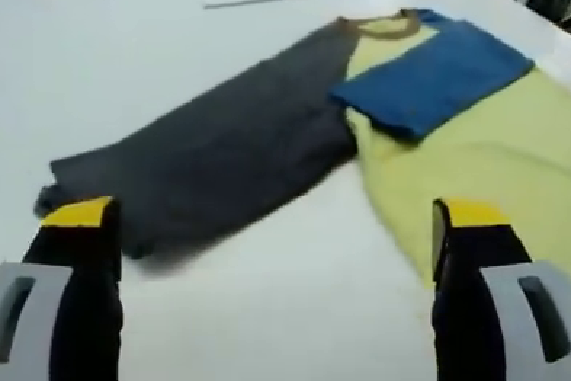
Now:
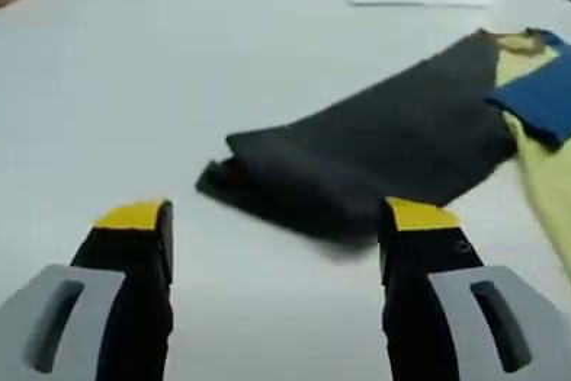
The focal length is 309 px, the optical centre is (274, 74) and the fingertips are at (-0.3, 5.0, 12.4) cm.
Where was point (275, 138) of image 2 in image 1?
[97, 160]
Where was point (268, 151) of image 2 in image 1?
[89, 174]
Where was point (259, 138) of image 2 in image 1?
[81, 161]
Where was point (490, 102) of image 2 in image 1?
[334, 99]
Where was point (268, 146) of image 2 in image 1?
[89, 168]
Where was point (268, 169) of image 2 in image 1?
[86, 191]
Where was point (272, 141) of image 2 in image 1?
[94, 163]
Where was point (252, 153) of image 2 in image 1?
[74, 177]
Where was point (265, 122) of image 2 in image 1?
[94, 144]
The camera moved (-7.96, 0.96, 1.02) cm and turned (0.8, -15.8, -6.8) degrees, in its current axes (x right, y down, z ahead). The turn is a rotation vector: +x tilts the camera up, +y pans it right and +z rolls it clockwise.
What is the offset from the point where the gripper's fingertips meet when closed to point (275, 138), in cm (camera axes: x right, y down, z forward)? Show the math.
Same point in image 1: (97, 160)
Lens distortion: too large to triangulate
Estimated depth ≈ 22.2 cm
Right of the camera = (x - centre x) * depth / focal length = (275 - 274) * 22.2 / 309 = 0.1 cm
Down from the camera = (y - centre y) * depth / focal length = (138 - 74) * 22.2 / 309 = 4.6 cm
Offset = (right, down, depth) - fingertips = (0.1, 4.6, 22.2) - (-0.3, 5.0, 12.4) = (0.4, -0.4, 9.8) cm
Between the fingers? no
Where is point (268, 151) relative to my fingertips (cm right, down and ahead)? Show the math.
Same point in image 1: (89, 174)
Lens distortion: too large to triangulate
Estimated depth ≈ 20.7 cm
Right of the camera = (x - centre x) * depth / focal length = (268 - 274) * 20.7 / 309 = -0.4 cm
Down from the camera = (y - centre y) * depth / focal length = (151 - 74) * 20.7 / 309 = 5.2 cm
Offset = (right, down, depth) - fingertips = (-0.4, 5.2, 20.7) - (-0.3, 5.0, 12.4) = (-0.1, 0.2, 8.3) cm
Between the fingers? no
